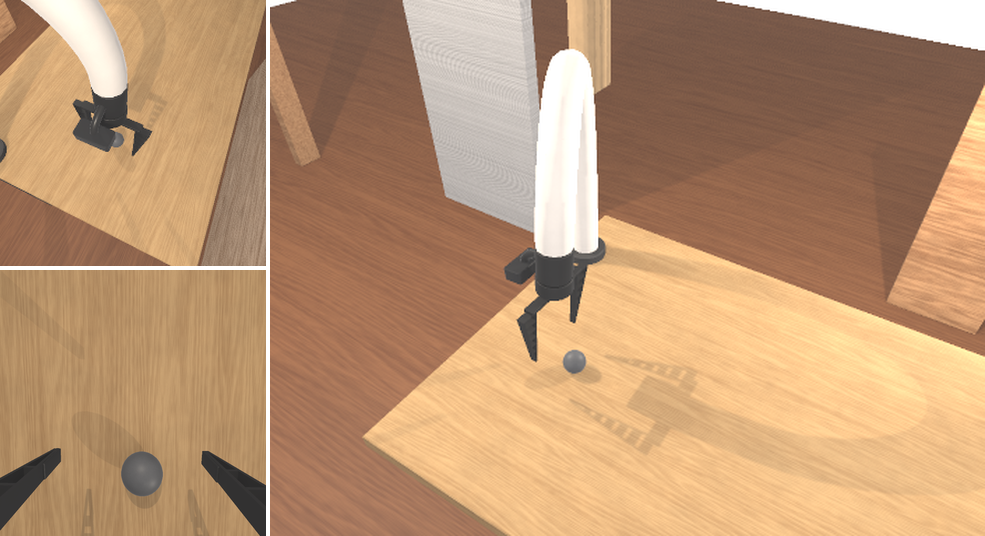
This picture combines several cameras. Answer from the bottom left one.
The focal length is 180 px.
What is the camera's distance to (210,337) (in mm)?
190

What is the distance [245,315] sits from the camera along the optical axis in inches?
7.39

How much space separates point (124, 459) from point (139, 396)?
0.07 meters

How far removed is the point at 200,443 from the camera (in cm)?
19.9

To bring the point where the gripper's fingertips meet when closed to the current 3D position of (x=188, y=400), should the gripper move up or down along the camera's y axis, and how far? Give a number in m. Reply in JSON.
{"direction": "up", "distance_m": 0.042}

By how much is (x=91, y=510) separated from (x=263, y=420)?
0.22 metres

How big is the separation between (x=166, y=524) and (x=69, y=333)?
241 millimetres

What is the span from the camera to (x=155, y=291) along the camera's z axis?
18.8 cm

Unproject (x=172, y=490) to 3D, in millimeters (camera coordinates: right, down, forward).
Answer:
(45, 99, 204)

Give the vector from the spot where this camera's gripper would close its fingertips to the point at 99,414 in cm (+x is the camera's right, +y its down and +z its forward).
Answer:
(-3.5, -2.7, 6.5)

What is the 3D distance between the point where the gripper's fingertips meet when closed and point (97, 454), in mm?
81

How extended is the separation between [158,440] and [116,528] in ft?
0.38

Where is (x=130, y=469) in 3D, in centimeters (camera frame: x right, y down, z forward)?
(-0.2, 6.1, 16.6)

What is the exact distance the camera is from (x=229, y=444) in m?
0.20

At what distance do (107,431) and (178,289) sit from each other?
0.553 ft

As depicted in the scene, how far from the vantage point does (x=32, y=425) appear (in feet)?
0.66

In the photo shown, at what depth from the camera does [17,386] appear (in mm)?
199

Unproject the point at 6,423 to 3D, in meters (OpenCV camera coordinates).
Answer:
(-0.143, 0.023, 0.202)

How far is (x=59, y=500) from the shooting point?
0.681 ft

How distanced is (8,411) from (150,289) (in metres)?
0.20

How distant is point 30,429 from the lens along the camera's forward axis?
0.663 ft

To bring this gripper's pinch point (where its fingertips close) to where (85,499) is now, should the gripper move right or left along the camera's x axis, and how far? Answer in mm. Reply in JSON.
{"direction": "left", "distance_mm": 53}
